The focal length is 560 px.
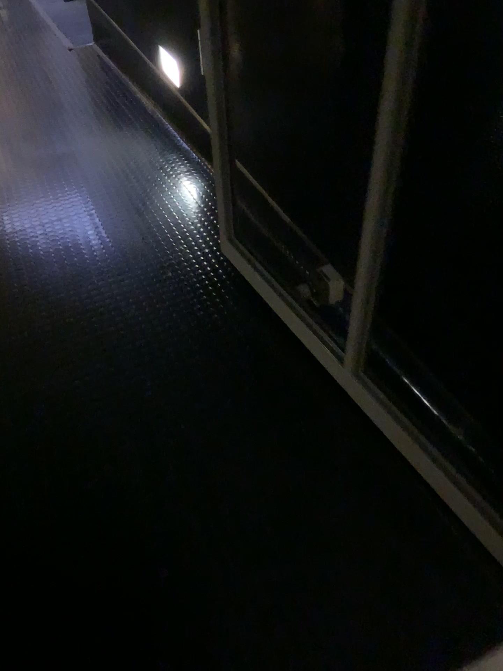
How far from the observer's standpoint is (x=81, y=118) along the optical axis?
310cm

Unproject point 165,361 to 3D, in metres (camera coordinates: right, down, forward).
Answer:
(-0.25, 0.10, 1.62)

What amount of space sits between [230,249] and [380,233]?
762mm

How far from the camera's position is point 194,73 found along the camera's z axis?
2664 mm

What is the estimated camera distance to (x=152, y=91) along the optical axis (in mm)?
2986

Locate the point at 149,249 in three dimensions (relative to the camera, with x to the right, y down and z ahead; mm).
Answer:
(-377, -296, 2072)

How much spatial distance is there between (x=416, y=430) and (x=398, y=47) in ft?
2.63

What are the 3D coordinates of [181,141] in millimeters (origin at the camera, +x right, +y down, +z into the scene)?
(-342, -918, 2730)

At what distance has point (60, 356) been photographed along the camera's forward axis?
1662 millimetres

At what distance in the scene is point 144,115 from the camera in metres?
3.04

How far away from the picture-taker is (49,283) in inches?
76.7

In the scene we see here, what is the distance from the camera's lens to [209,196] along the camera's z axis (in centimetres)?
228

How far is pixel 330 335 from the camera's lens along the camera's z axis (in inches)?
57.7

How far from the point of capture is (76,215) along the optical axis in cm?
230
